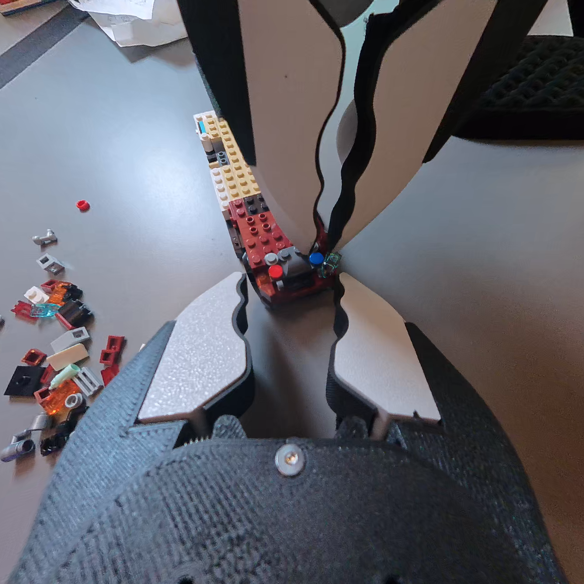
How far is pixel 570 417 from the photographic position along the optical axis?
13.0 centimetres

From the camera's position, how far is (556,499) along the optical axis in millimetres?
117

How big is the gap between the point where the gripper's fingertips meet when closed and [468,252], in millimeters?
127

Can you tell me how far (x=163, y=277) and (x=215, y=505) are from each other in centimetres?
15.3

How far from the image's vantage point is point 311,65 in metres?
0.066

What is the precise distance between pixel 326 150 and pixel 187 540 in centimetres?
24.2

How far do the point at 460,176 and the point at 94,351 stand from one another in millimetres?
290

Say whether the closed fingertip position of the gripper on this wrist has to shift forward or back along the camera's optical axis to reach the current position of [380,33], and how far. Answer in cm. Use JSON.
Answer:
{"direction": "back", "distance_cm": 7.6}

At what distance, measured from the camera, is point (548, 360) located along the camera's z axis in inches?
5.56

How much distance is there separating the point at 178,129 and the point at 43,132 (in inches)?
4.96

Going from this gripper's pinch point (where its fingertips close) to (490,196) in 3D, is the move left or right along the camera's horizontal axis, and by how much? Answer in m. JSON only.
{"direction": "right", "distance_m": 0.153}

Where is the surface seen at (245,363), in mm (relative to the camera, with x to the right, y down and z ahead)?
(-14, 22, 75)

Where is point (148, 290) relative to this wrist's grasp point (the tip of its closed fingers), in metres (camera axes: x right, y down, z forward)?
(-0.096, 0.008, 0.020)

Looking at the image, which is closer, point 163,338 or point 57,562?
point 57,562

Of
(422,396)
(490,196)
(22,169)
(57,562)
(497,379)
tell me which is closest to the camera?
(57,562)

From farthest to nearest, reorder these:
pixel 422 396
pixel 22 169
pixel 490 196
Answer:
pixel 22 169 > pixel 490 196 > pixel 422 396

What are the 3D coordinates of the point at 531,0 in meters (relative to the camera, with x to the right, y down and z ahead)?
(0.060, -0.073, 0.062)

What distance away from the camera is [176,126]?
0.229m

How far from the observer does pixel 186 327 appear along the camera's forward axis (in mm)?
89

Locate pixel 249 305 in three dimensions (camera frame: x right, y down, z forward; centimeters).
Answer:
(-2.8, 0.9, 15.9)

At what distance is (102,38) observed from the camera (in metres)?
0.293

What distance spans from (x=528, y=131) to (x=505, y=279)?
0.478 feet

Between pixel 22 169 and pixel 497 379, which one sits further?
pixel 22 169

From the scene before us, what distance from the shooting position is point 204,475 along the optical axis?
47 millimetres

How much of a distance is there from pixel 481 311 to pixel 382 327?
0.106 meters

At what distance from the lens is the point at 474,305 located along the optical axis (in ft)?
0.510
